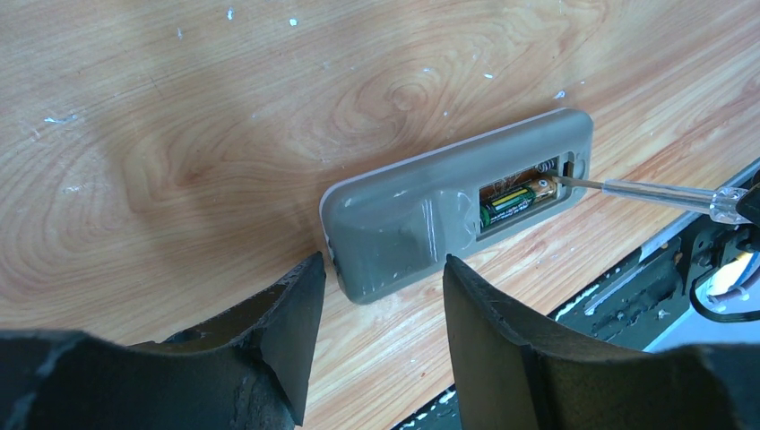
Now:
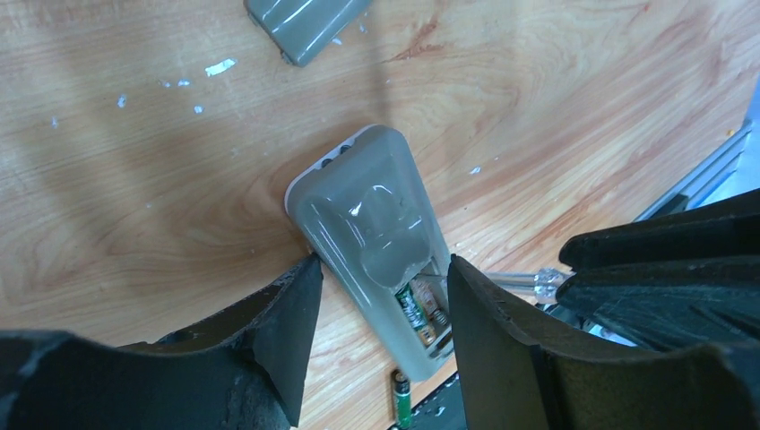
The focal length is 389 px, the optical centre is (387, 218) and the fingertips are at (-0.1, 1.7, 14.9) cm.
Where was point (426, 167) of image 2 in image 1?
[506, 90]
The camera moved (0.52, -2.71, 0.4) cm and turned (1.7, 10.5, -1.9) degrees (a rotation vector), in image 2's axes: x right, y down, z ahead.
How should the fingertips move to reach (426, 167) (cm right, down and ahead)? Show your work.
Match in image 1: (506, 90)
Lens distortion: small
With the camera's turn undone = (506, 90) rotated by (-1.7, -10.5, 1.9) degrees = (434, 110)
Parallax in y = 110 - 167 = -57 px
Pixels from centre = 110 - 218 = -108 px
Depth = (focal length * move down - pixels from centre * move ahead) / parallax = (389 * (-2.71) - (-108) * 0.4) / (-57) = (-1054.19 - (-43.2)) / (-57) = -1010.99 / (-57) = 17.7 cm
Right of the camera = (x - centre x) * depth / focal length = (426 - 387) * 17.7 / 389 = 1.8 cm
Down from the camera = (y - centre y) * depth / focal length = (167 - 218) * 17.7 / 389 = -2.3 cm
Offset = (right, down, depth) - fingertips = (1.8, -2.3, 17.7) - (-0.1, 1.7, 14.9) = (1.9, -4.0, 2.8) cm
Would the fingertips close on that exact spot? no
